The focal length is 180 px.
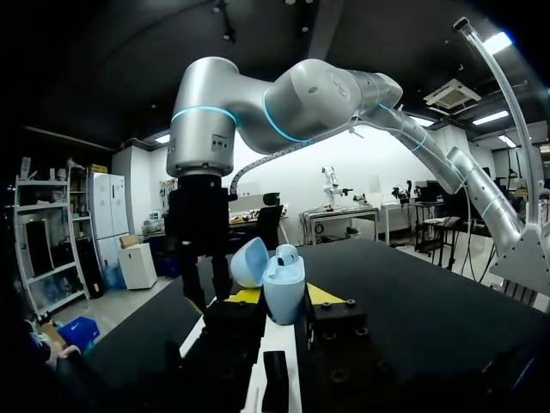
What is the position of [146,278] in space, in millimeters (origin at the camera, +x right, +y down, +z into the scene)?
(-1965, 858, 1851)

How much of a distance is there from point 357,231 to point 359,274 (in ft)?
9.048

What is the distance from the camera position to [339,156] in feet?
10.026

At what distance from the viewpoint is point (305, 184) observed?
10.053ft

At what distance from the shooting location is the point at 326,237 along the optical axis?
117.03 inches

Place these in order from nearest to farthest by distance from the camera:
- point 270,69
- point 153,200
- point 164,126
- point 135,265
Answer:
point 135,265
point 270,69
point 164,126
point 153,200

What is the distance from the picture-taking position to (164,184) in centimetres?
305.8

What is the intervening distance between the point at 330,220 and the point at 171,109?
3671 millimetres

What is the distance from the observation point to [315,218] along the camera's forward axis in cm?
226.4

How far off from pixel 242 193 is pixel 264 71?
2.211 meters

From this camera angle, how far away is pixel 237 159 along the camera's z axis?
309.4 cm

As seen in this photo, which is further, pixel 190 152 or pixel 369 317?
pixel 369 317

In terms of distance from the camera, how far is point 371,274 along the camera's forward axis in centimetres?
37.6

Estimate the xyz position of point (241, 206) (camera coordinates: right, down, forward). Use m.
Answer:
(-0.806, -0.184, 3.066)

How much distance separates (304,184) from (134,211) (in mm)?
3261

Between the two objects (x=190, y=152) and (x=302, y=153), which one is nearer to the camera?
(x=190, y=152)

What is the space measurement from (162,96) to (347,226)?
14.003 ft

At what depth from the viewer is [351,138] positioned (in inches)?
120.05

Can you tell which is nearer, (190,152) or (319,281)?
(190,152)

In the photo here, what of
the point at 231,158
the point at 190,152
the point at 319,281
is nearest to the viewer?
the point at 190,152

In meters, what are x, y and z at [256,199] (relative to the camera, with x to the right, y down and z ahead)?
(-0.533, -0.300, 3.070)

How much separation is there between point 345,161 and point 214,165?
3.220m

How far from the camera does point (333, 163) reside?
3.058m
